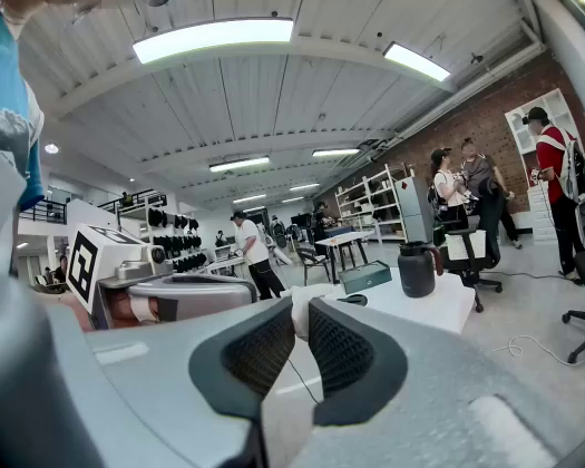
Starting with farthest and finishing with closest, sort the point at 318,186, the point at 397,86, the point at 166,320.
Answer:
the point at 318,186, the point at 397,86, the point at 166,320

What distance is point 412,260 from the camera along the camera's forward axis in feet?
1.715

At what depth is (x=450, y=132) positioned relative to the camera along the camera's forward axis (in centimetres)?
205.0

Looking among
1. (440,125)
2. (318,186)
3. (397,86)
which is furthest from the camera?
(318,186)

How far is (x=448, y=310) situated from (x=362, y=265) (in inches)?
19.55

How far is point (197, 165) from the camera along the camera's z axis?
10.456 ft

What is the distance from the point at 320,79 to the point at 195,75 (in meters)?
1.500

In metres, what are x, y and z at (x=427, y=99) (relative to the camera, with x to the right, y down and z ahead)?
(2.507, -2.451, 2.013)

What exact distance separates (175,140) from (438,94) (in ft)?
15.440

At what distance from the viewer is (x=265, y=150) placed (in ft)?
10.610

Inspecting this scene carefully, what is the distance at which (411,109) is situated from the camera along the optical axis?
7.779ft

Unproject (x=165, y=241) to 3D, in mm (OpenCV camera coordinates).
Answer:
(-1998, 151, 2344)

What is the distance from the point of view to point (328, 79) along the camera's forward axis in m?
1.643

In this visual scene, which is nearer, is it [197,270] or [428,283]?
[428,283]

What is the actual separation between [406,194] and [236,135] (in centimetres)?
353.6

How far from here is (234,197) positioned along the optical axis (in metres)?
4.975

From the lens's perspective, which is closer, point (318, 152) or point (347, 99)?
point (347, 99)

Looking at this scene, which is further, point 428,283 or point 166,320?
point 428,283

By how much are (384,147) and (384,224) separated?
6.618 feet

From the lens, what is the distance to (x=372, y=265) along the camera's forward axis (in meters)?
0.838

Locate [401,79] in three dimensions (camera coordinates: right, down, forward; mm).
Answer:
(1604, -2250, 1604)

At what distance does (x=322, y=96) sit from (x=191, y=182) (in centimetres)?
371.0

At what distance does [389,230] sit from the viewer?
4.099 metres
